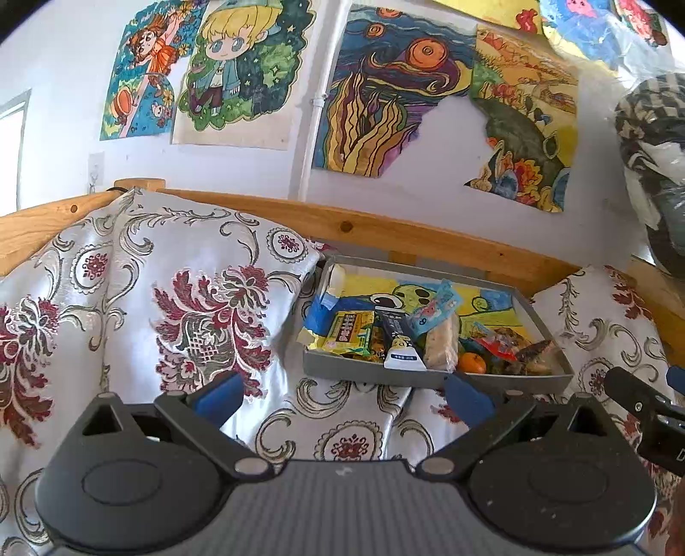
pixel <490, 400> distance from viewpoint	9.7 centimetres.
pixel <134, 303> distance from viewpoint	27.2 centimetres.
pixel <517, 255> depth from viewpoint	52.9 centimetres.
